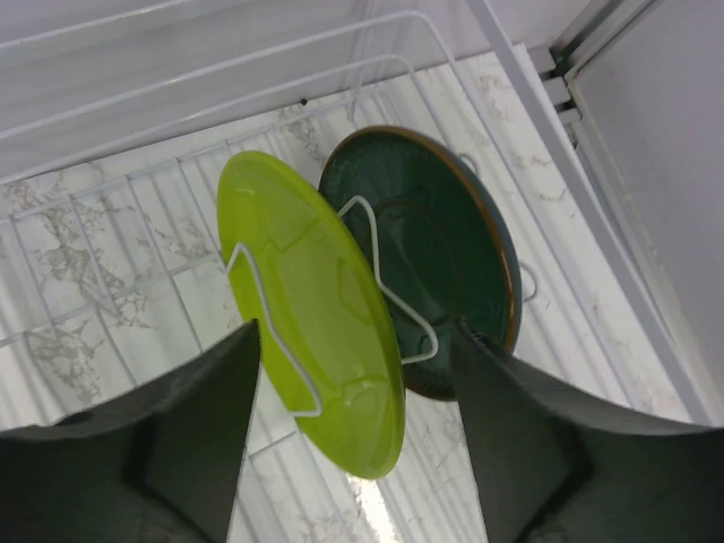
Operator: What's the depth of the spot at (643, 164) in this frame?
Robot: The camera is 14.2 inches from the spot at (643, 164).
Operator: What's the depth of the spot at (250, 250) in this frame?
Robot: The camera is 7.7 inches from the spot at (250, 250).
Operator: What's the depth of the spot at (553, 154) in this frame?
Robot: The camera is 8.0 inches from the spot at (553, 154).
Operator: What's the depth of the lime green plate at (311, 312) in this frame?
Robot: The camera is 6.6 inches from the lime green plate at (311, 312).
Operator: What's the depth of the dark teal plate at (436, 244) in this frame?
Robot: The camera is 7.8 inches from the dark teal plate at (436, 244).
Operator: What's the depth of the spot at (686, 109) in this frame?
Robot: The camera is 12.4 inches from the spot at (686, 109).
